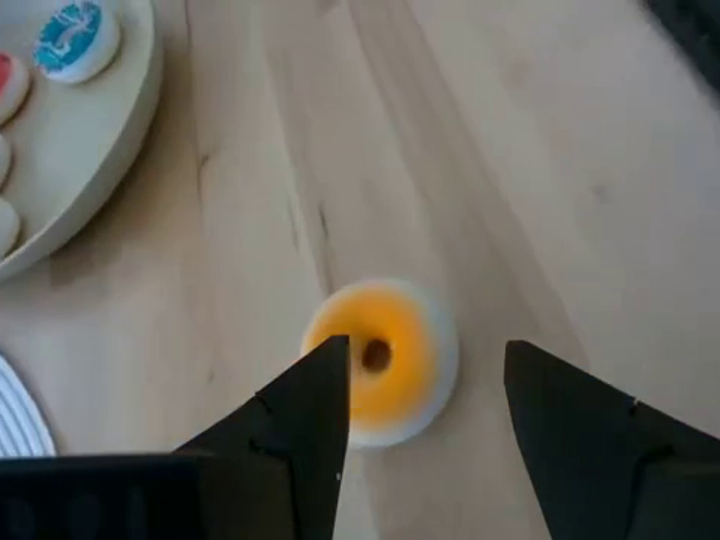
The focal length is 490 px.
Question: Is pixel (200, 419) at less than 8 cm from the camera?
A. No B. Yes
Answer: A

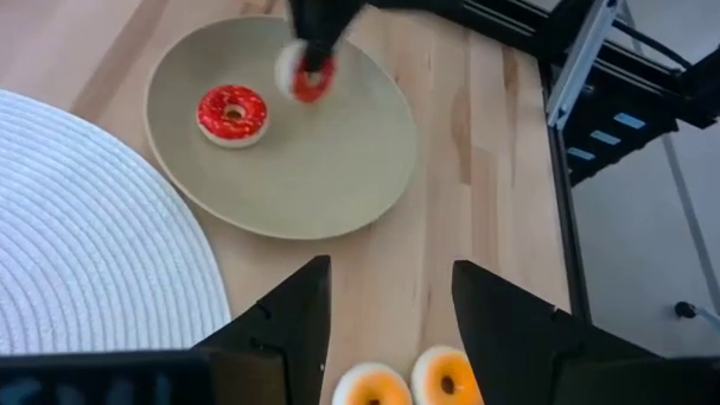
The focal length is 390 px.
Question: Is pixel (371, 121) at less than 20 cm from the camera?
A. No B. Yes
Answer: A

